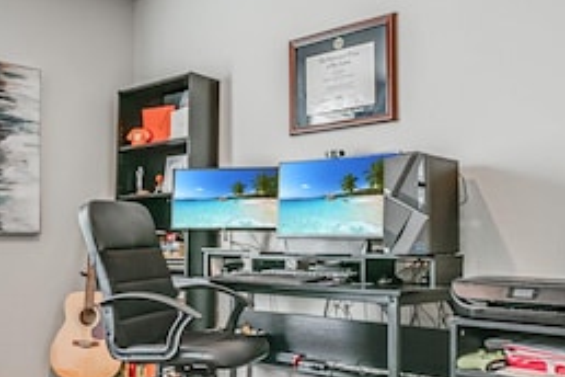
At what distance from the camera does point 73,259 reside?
3.79 meters

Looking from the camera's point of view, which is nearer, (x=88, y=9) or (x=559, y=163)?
(x=559, y=163)

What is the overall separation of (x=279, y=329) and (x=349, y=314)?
1.22 feet

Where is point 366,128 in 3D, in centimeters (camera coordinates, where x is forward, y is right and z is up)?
(329, 37, 27)

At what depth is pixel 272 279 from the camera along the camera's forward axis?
9.43ft

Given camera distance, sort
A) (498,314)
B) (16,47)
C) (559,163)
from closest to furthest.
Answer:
(498,314) → (559,163) → (16,47)

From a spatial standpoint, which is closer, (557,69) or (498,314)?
(498,314)

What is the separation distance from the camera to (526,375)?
2.29m

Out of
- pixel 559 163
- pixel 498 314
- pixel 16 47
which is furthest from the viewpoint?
pixel 16 47

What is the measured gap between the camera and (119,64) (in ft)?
13.7

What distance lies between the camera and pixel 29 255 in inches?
139

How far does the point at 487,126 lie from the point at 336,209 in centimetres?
68

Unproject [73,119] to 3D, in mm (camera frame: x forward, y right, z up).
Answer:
(3847, -1271, 423)

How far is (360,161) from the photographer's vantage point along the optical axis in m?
2.97

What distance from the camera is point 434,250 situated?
8.97 feet

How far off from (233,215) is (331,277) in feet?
2.47

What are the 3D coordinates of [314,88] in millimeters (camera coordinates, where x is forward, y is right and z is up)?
(3426, 129, 487)

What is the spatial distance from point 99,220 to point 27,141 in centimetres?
135

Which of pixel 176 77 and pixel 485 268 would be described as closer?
pixel 485 268

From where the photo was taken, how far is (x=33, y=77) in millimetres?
3590

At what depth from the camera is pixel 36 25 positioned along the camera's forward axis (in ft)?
12.0

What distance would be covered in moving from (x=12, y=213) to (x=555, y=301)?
2.61 metres

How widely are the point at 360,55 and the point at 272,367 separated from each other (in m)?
1.56
